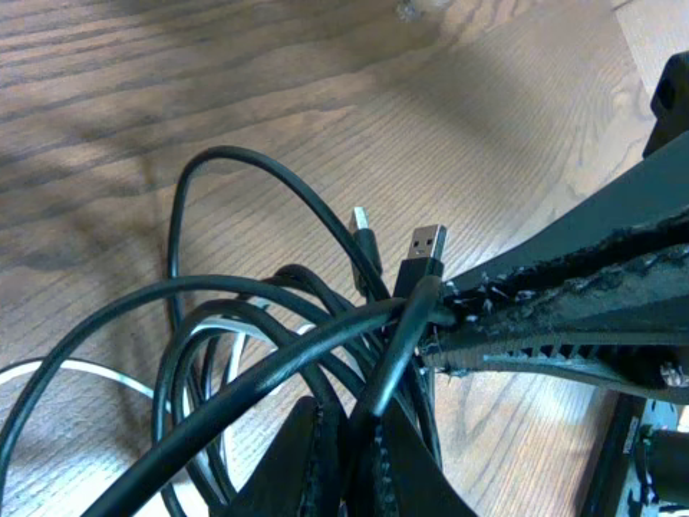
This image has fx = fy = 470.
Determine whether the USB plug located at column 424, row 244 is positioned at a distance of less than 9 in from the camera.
yes
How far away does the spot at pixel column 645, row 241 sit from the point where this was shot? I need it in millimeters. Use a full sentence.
The depth of the spot at pixel column 645, row 241 is 96 mm.
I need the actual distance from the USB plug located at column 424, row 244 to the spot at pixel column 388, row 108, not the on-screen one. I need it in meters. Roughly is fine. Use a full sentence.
A straight line from the USB plug located at column 424, row 244 to the spot at pixel column 388, row 108 would be 0.22 m long.
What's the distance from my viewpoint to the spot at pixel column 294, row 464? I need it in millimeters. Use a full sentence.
The spot at pixel column 294, row 464 appears at a camera distance of 66 mm.
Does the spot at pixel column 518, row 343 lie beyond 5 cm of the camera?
yes
